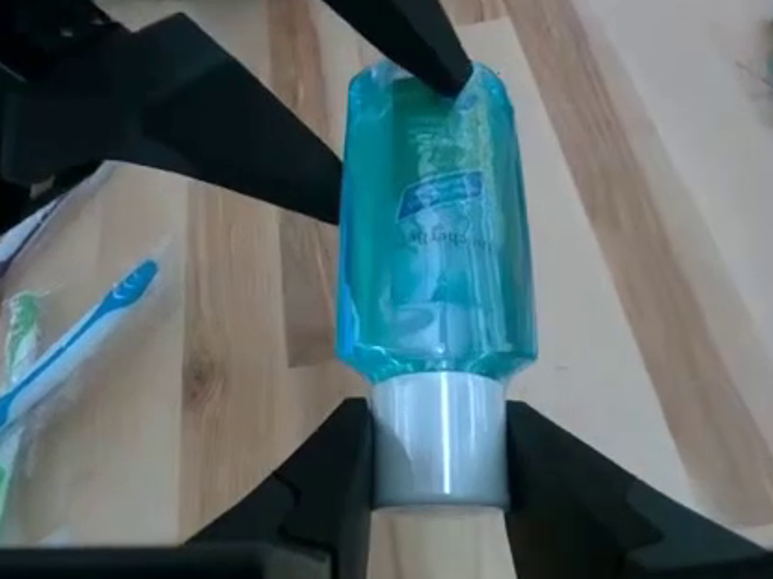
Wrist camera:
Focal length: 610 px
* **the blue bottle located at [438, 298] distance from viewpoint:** 9.8 centimetres
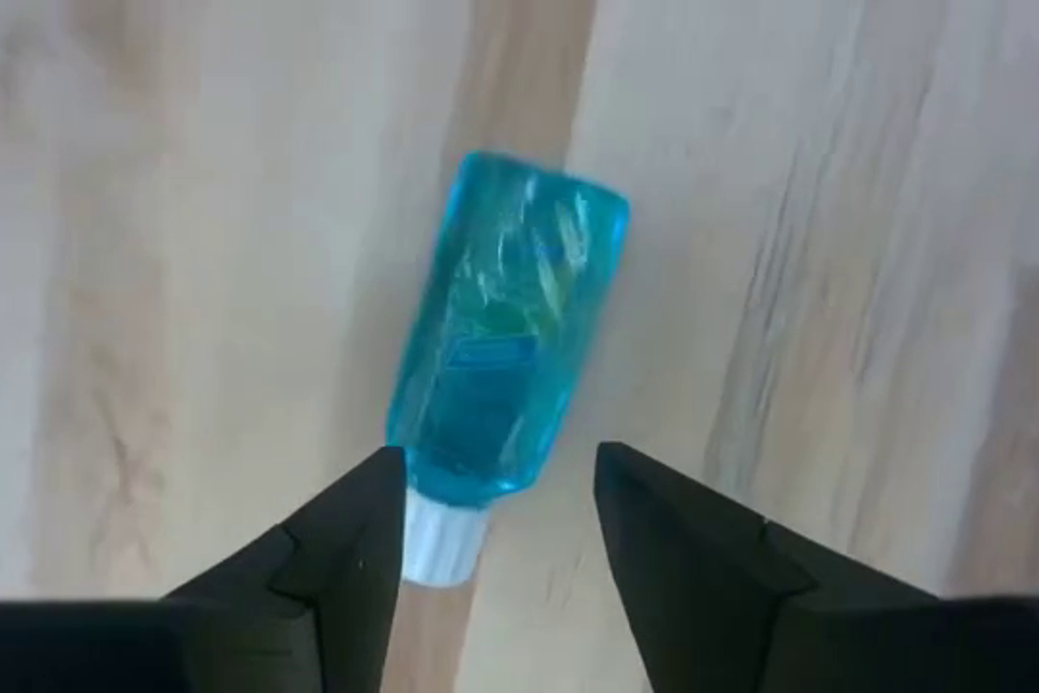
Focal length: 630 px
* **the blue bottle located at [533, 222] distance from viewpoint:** 12.4 centimetres
